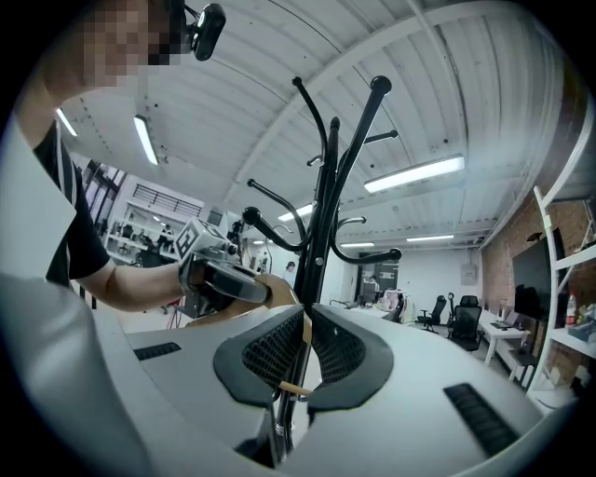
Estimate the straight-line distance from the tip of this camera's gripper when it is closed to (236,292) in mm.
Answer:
102

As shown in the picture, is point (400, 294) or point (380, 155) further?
point (400, 294)

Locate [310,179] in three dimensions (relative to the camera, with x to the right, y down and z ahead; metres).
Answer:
(0.137, -1.045, 2.399)

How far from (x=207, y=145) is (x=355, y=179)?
253.4 centimetres

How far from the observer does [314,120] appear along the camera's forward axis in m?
1.302

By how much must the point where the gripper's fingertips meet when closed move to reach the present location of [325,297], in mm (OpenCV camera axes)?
(757, 1940, 4332)

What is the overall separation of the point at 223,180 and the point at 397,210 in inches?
155.68

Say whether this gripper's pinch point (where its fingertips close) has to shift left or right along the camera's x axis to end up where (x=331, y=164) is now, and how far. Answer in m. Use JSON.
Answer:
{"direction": "right", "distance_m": 0.066}

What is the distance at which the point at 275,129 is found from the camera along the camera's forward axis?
4.200 ft

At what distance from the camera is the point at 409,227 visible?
339.8 centimetres

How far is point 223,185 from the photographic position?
3088mm

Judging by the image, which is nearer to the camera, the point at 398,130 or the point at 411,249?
the point at 398,130

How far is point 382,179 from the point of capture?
1.476 metres

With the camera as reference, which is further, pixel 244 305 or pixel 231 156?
pixel 231 156

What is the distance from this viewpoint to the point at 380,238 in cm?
411.1

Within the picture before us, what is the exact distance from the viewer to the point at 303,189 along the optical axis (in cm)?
276.1

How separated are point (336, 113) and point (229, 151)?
174.9 cm

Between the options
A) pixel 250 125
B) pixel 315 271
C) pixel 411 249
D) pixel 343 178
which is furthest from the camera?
pixel 411 249

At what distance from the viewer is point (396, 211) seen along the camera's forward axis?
9.217 feet

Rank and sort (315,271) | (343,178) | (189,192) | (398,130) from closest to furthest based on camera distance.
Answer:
(343,178)
(315,271)
(398,130)
(189,192)

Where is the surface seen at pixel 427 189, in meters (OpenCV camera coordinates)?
(1.889, -0.730, 1.648)

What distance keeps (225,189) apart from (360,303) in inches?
163.98

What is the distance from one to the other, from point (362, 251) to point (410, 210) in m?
2.493

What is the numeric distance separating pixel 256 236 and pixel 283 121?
453.3cm

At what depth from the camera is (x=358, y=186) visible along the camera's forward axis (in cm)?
231.9

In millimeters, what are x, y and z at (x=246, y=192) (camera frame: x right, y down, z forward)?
(-1347, -1083, 3127)

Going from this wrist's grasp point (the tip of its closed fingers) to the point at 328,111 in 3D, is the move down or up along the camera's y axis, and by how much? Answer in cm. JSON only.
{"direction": "up", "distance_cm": 137.6}
